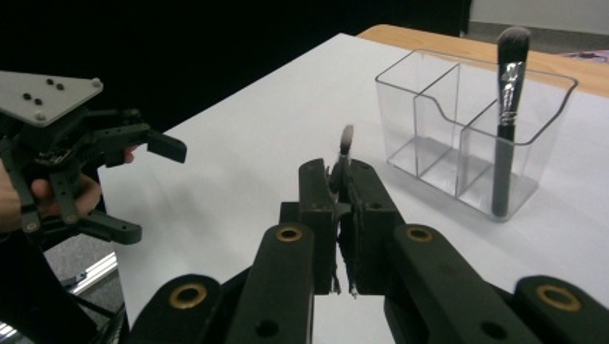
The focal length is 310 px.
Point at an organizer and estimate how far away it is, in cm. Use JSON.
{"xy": [438, 88], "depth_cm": 26.0}
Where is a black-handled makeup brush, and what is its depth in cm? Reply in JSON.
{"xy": [513, 42], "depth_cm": 21.9}
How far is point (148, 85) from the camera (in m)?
0.937
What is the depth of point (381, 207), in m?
0.080
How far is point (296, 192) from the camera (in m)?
0.341
